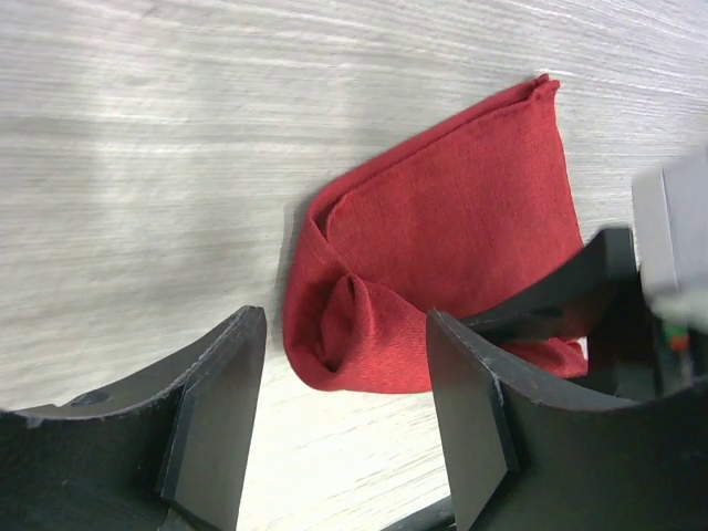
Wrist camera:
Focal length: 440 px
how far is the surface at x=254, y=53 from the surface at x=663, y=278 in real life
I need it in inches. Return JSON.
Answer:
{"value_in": 6.7}
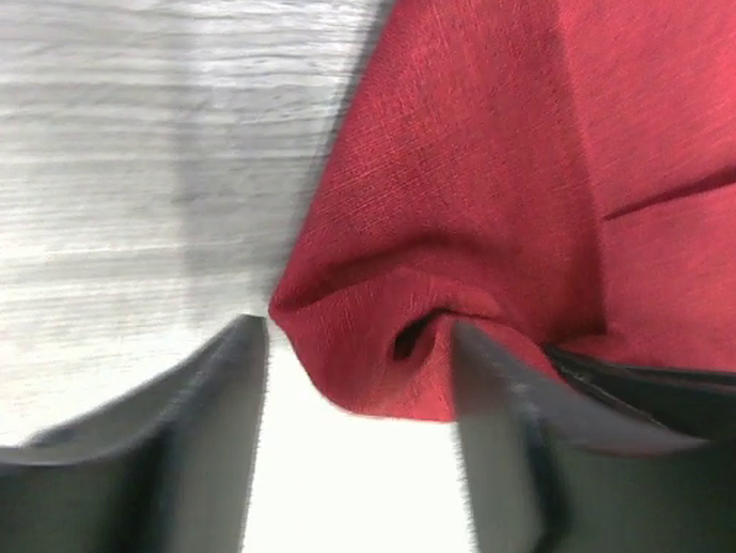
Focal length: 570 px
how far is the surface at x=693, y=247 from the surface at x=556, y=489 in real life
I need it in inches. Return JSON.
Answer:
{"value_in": 8.2}
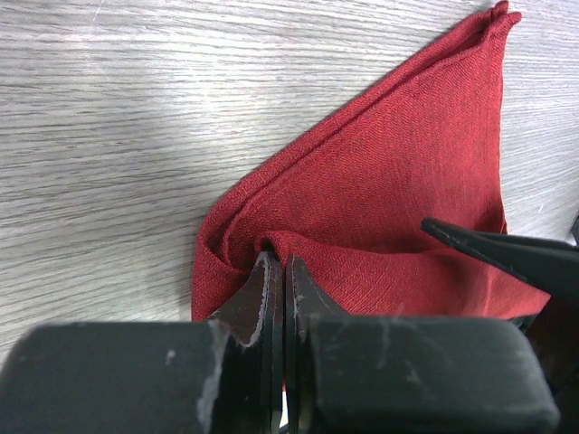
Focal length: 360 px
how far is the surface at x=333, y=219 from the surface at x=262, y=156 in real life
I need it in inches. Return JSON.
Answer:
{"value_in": 2.1}
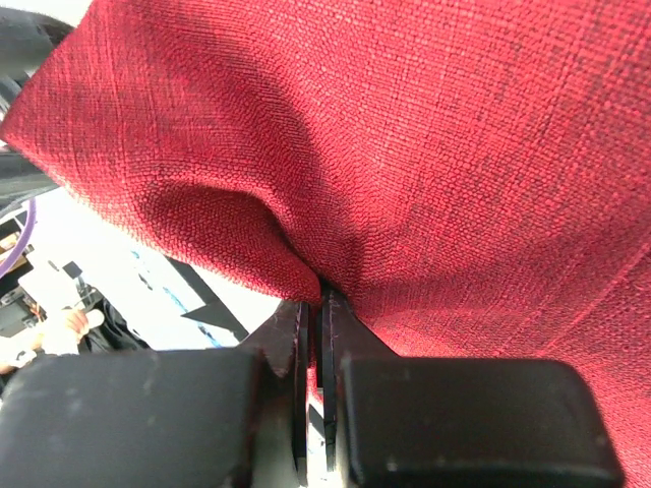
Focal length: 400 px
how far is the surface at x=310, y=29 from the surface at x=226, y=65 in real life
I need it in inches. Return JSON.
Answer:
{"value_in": 1.0}
